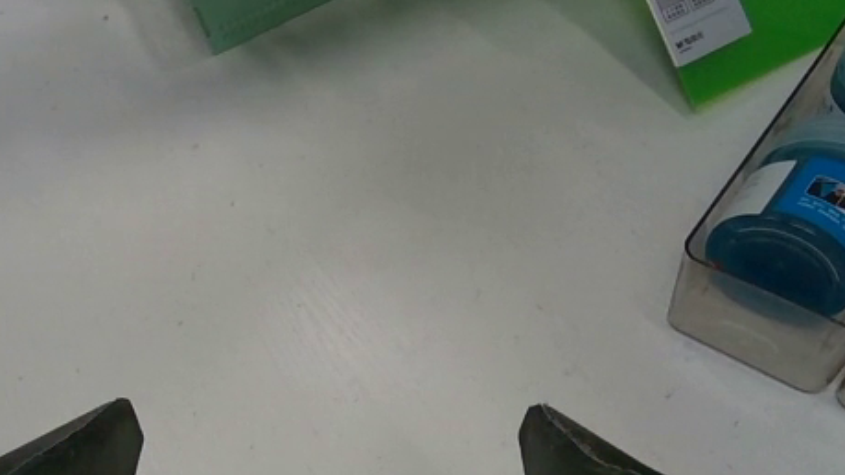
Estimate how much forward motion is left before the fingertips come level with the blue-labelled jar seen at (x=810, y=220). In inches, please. Looks like 5.8 in.
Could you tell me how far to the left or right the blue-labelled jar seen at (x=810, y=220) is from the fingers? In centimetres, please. 19.3 cm right to line up with the blue-labelled jar seen at (x=810, y=220).
